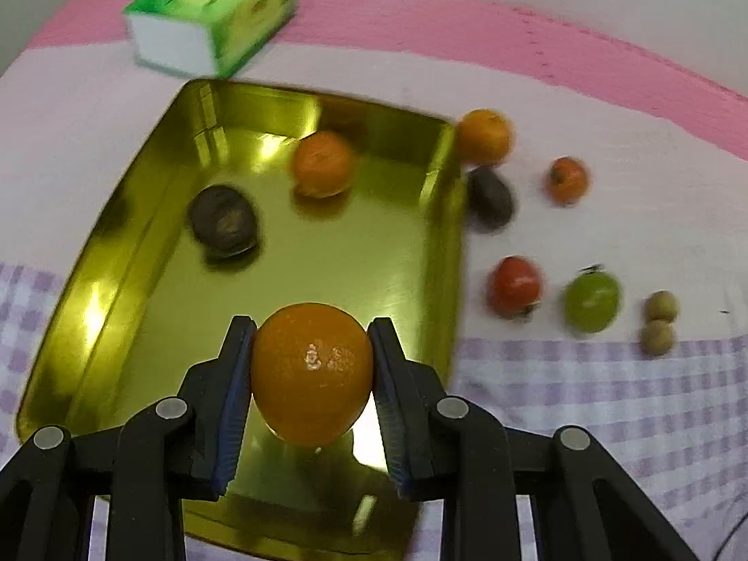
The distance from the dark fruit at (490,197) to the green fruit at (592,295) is 84 mm.
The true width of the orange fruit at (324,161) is 37 mm.
